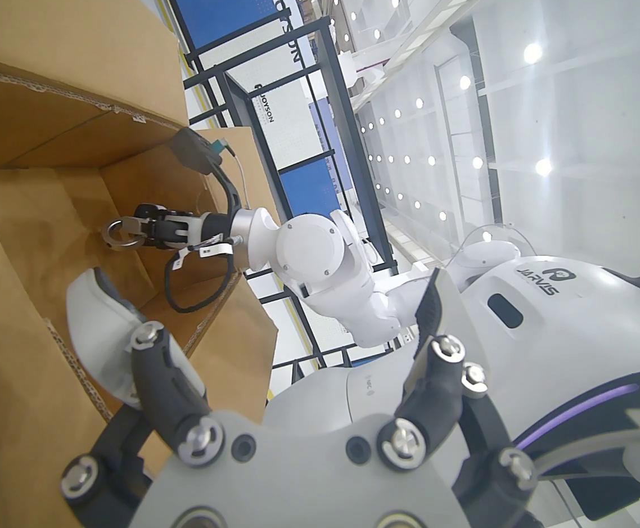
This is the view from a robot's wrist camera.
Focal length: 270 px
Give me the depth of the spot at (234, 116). That's 32.4 in.
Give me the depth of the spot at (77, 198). That's 12.8 in.
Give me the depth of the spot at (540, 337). That's 12.2 in.
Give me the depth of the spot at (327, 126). That's 113.7 in.
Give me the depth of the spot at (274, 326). That's 18.9 in.
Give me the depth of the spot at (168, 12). That's 89.2 in.
